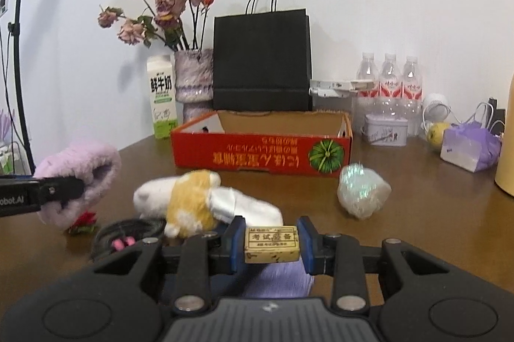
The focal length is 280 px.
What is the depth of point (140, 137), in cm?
94.0
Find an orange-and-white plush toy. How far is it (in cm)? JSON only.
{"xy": [193, 202], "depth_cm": 27.1}
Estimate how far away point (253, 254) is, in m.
0.123
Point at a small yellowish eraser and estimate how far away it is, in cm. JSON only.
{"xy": [271, 244], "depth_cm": 12.7}
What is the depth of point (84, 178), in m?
0.188
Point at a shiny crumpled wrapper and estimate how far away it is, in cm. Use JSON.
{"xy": [362, 191], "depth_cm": 30.6}
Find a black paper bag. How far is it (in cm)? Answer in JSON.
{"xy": [262, 61], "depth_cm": 64.8}
